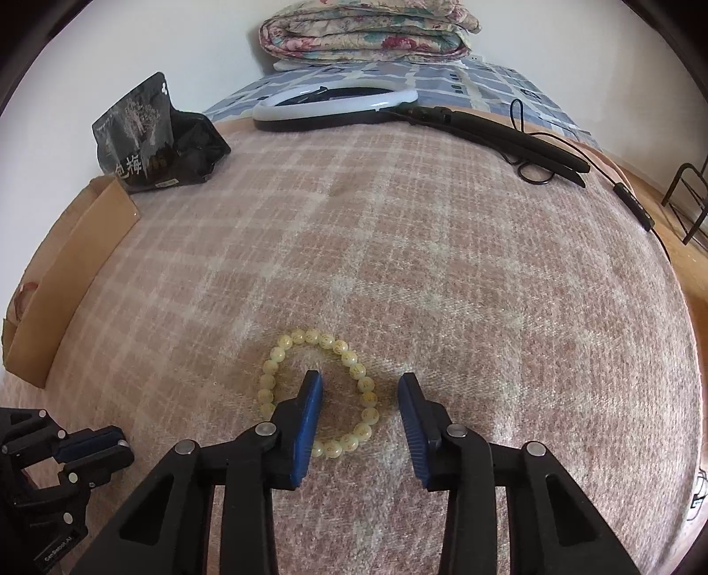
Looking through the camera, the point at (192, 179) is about 9.7 inches away.
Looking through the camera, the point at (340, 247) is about 6.7 inches away.
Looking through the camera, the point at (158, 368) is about 5.4 inches away.
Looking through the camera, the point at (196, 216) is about 8.3 inches away.
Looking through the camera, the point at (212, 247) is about 7.3 inches away.
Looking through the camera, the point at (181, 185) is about 10.0 inches away.
